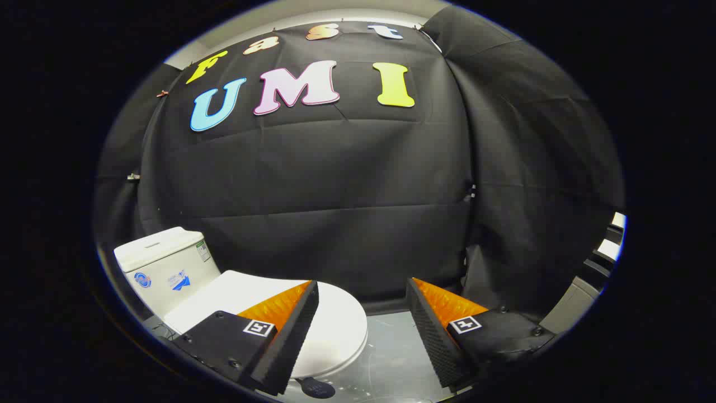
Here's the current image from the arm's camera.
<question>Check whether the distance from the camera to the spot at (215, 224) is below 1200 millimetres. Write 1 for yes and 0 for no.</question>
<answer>1</answer>
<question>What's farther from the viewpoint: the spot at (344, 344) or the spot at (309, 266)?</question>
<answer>The spot at (309, 266)</answer>
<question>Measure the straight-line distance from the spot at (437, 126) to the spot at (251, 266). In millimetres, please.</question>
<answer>1060 millimetres</answer>
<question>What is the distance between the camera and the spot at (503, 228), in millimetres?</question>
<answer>583 millimetres</answer>
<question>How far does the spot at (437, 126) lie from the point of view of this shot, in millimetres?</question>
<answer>664 millimetres</answer>
